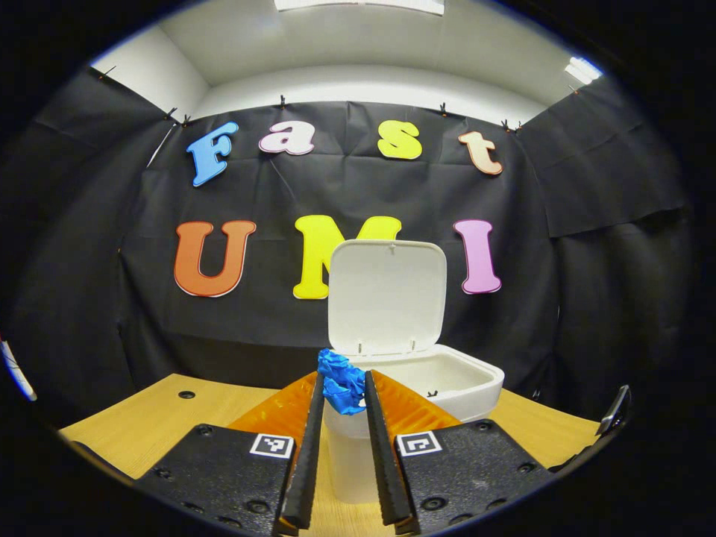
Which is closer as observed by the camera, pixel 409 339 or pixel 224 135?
pixel 409 339

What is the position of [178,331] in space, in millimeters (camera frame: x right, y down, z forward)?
(-589, 234, 598)

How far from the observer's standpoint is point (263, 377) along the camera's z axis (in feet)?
2.053

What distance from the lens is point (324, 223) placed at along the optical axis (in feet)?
2.423

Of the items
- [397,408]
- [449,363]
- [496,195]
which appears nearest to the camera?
[397,408]

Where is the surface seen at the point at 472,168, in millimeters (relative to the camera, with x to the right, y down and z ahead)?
(494, -486, 853)

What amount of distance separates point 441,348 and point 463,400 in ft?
0.572

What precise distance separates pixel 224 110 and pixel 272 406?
1305mm

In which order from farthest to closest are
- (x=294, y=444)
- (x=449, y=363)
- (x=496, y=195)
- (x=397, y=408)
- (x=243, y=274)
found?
1. (x=496, y=195)
2. (x=243, y=274)
3. (x=449, y=363)
4. (x=397, y=408)
5. (x=294, y=444)

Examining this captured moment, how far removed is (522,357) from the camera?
68.7cm

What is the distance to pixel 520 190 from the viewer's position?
0.782m

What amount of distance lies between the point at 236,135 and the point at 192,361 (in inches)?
39.46

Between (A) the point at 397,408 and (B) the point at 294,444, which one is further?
(A) the point at 397,408

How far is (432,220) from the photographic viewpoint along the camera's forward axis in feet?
2.590

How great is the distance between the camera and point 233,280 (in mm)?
667

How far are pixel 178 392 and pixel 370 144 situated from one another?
1.167 meters

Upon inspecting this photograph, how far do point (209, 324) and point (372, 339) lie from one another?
564 millimetres

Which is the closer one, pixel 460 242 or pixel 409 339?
pixel 409 339

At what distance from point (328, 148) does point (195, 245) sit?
0.627 meters

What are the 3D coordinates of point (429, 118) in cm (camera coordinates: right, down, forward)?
(35.3, -81.1, 88.5)

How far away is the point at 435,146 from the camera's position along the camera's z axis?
2.813 feet

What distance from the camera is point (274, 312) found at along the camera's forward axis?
2.186 ft

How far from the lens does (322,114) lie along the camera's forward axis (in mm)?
826
